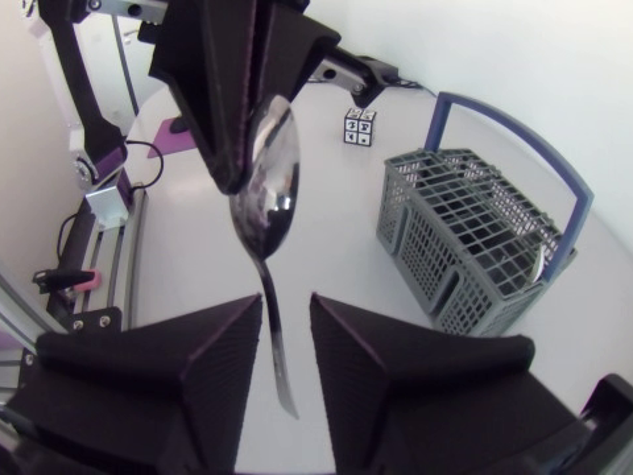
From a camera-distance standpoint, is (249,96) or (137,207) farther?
(137,207)

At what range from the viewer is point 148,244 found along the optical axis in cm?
41.2

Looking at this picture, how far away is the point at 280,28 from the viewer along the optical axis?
0.297 ft

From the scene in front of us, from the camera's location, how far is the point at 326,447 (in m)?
0.230

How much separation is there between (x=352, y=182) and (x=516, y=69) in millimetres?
580

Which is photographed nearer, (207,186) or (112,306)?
(112,306)

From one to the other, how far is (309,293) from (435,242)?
0.160m

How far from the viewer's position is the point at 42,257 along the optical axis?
1.206 metres

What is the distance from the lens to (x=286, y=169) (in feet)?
0.266

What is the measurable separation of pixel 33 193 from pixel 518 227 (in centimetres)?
207.5

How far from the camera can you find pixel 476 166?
0.346 metres

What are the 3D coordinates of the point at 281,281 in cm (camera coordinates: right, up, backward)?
(-4.3, -5.5, -37.1)

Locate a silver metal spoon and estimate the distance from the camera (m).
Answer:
[267, 178], 0.076 m

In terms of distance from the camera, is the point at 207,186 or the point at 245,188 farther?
the point at 207,186

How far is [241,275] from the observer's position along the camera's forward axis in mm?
377

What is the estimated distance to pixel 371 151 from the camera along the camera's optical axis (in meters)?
0.604

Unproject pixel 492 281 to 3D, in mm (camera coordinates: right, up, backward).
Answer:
(146, -38, -217)

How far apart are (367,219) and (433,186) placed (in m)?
0.156
